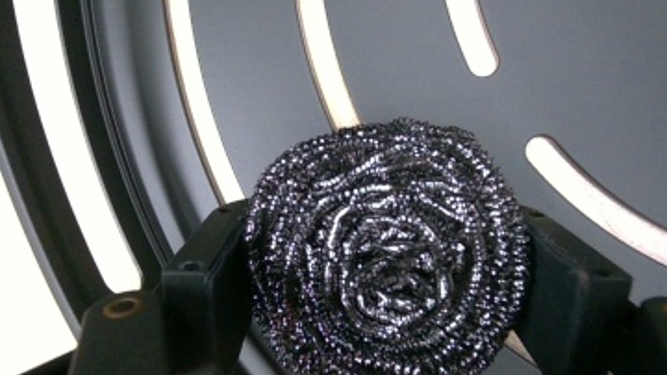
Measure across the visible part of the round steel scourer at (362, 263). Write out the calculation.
Actual size: about 4.6 cm
Opposite edges: (252, 275), (527, 247)
Size in the image = sqrt((527 - 252)^2 + (275 - 247)^2) = 276 px
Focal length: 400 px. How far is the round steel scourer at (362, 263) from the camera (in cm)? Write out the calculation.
Depth = focal length * actual size / size in the image = 400 * 4.6 / 276 = 6.7 cm
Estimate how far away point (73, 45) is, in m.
0.13
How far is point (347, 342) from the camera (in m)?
0.07
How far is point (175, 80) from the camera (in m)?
0.12
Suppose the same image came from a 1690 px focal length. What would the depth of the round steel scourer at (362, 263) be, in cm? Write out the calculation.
Depth = focal length * actual size / size in the image = 1690 * 4.6 / 276 = 28.2 cm
